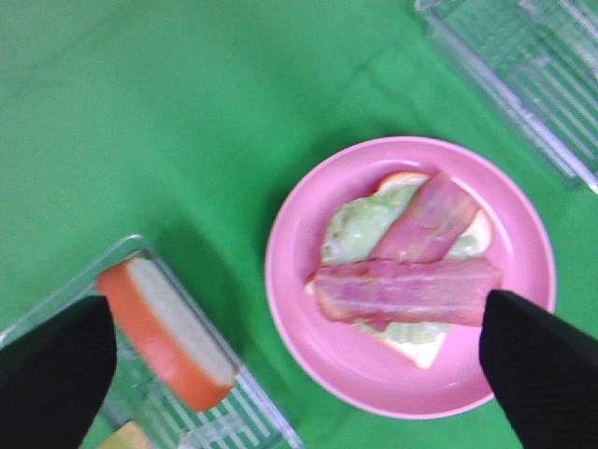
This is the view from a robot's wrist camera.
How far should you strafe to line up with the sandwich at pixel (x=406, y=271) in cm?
right 8.3 centimeters

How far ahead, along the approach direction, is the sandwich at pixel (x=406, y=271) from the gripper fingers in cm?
19.5 centimeters

